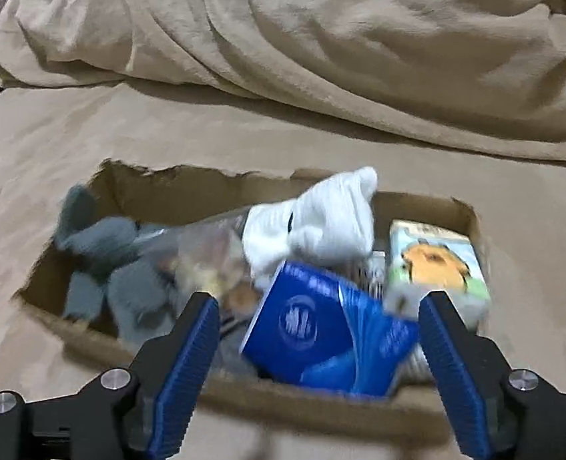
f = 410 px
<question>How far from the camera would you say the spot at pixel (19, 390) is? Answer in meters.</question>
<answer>0.233 meters or so.</answer>
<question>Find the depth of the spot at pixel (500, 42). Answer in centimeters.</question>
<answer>About 26.7 centimeters.</answer>
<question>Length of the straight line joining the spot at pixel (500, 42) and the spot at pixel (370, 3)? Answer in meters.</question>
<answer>0.115 meters</answer>
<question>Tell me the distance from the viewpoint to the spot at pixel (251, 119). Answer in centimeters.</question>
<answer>Roughly 40.3 centimeters.</answer>
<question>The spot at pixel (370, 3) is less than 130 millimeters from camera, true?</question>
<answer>no</answer>
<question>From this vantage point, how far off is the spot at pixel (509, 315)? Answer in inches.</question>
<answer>Maybe 9.3 inches.</answer>
